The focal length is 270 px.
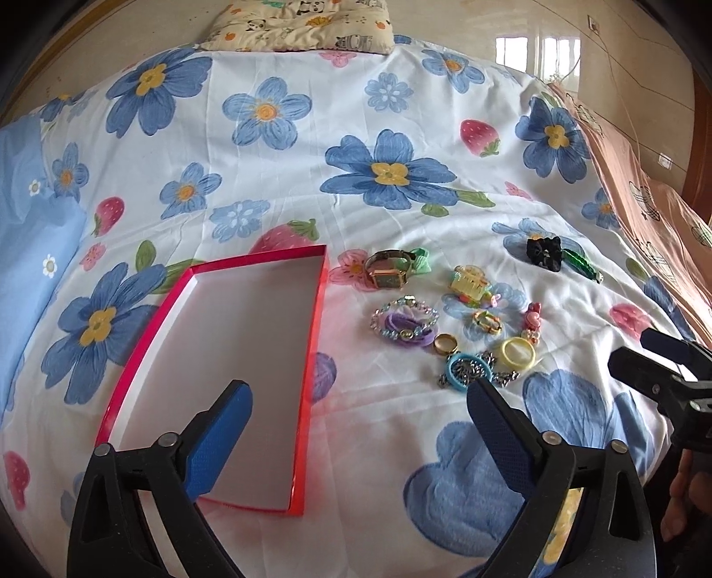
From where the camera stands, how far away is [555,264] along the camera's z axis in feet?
1.016

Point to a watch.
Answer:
(389, 269)

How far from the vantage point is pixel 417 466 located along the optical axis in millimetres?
157

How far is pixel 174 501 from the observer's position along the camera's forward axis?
40 mm

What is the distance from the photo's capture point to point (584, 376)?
192mm

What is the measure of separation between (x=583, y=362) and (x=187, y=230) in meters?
0.602

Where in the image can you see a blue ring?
(469, 372)

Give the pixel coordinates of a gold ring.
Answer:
(445, 343)

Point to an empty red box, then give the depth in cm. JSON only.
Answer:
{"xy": [232, 355], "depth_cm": 24.8}

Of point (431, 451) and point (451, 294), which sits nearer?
point (431, 451)

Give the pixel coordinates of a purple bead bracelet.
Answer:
[405, 324]

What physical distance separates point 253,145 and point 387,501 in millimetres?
593

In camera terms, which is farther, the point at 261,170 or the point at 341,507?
the point at 261,170

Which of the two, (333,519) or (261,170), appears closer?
(333,519)

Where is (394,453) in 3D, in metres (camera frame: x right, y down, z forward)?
(0.023, 0.102, 0.168)

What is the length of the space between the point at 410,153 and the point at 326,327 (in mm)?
488

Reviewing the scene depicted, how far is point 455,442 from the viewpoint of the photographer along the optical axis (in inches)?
6.60

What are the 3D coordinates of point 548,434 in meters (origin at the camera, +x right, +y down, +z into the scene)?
(0.059, 0.041, 0.064)

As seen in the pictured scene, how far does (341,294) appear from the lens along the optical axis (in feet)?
0.999

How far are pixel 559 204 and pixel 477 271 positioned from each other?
515mm

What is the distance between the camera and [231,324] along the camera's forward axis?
28.1 centimetres

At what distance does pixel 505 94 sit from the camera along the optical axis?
498 mm
